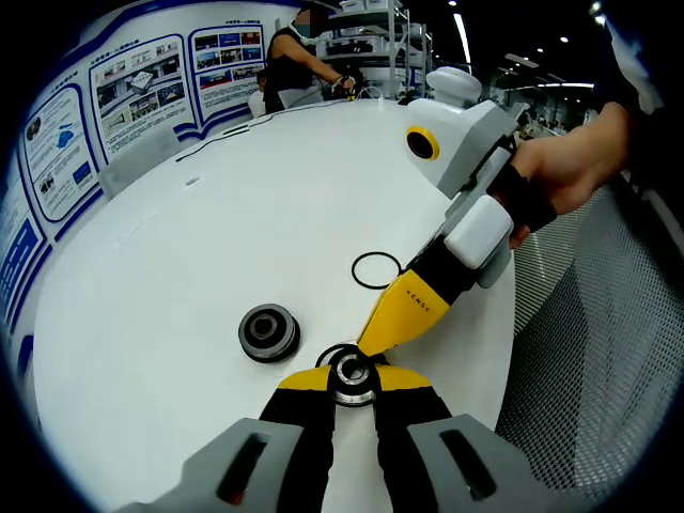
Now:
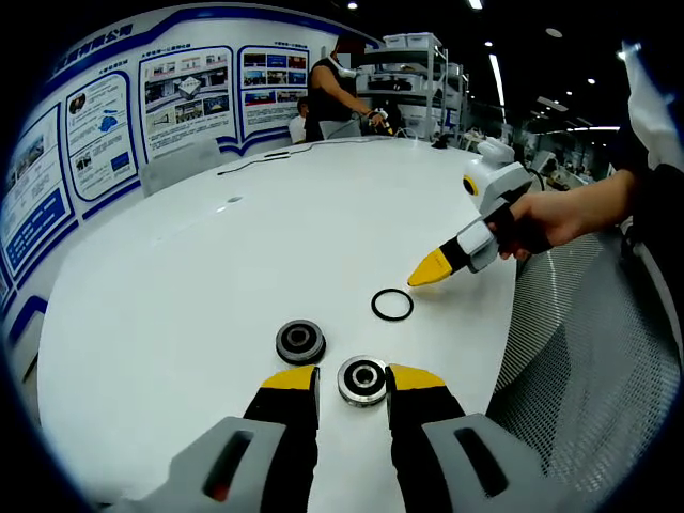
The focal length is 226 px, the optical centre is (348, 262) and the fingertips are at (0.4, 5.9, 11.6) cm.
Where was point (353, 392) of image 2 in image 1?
[339, 391]
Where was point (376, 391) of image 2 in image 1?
[366, 390]
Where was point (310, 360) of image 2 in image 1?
[282, 355]
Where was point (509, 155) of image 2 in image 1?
[476, 89]
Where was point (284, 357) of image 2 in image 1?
[251, 355]
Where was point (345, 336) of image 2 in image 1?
[323, 317]
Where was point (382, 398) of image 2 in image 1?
[370, 398]
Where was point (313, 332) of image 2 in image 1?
[282, 319]
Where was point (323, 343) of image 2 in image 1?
[295, 331]
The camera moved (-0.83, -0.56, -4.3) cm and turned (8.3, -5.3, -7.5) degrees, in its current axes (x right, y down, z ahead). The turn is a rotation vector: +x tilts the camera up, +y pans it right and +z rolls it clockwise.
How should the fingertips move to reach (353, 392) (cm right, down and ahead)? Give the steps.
Match in image 1: (339, 391)
Lens distortion: significant, but it mostly cancels in the depth
Without the rotation = (339, 391) rotated by (-8.3, 5.3, 7.5) degrees = (339, 437)
Parallax in y = 437 − 392 = 45 px
Pixels from centre = 437 − 262 = 175 px
Depth = (focal length × move down − pixels from centre × move ahead) ÷ parallax = (226 × (-0.56) − 175 × (-4.3)) ÷ 45 = (-126.56 − (-752.5)) ÷ 45 = 625.94 ÷ 45 = 13.9 cm
Right of the camera ≈ 0.3 cm
Down from the camera ≈ 9.1 cm
From the fingertips = (right, down, depth) − fingertips = (0.3, 9.1, 13.9) − (0.4, 5.9, 11.6) = (-0.1, 3.2, 2.3) cm
Between the fingers? no
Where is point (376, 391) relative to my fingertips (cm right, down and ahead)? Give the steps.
Match in image 1: (366, 390)
Lens distortion: too large to triangulate
Estimated depth ≈ 14.6 cm
Right of the camera ≈ 2.1 cm
Down from the camera ≈ 9.5 cm
From the fingertips = (right, down, depth) − fingertips = (2.1, 9.5, 14.6) − (0.4, 5.9, 11.6) = (1.7, 3.6, 3.0) cm
Between the fingers? no
